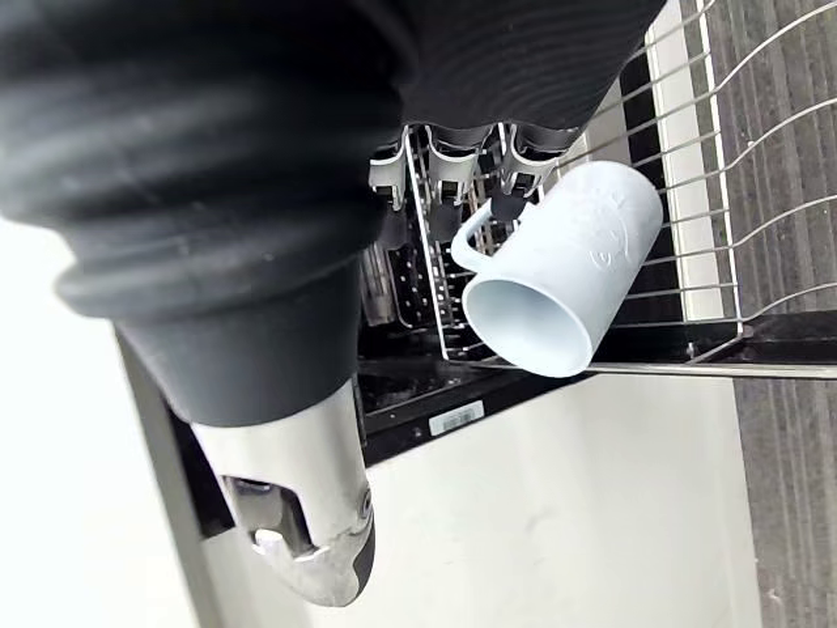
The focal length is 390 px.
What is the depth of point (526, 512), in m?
0.355
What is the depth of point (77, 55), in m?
0.039
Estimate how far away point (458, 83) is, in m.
0.073
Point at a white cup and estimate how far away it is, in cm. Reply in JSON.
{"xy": [589, 275], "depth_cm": 17.3}
